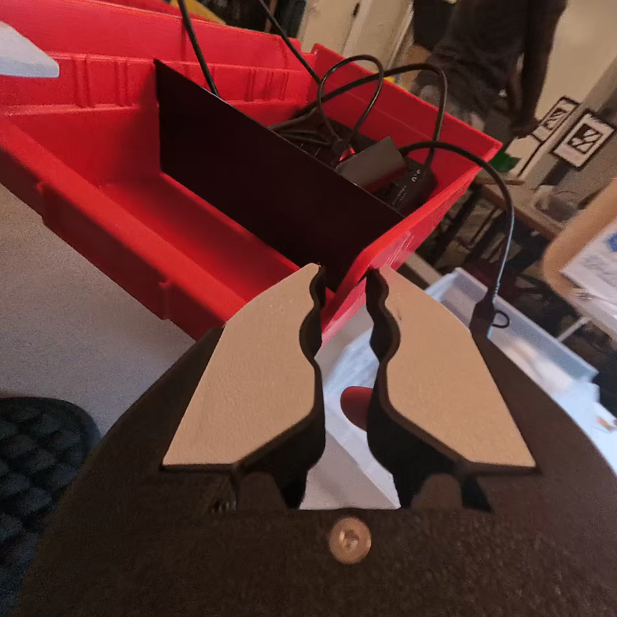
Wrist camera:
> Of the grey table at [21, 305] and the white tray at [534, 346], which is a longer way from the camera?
The white tray
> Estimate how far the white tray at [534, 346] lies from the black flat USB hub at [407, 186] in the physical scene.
Approximately 39.4 cm
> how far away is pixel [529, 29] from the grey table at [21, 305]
Approximately 142.4 cm
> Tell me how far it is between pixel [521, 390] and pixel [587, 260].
Approximately 47.1 cm
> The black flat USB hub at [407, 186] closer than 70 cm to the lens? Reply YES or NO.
YES
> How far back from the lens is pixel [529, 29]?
Approximately 97.8 cm
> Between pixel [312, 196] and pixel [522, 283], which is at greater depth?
Pixel [522, 283]
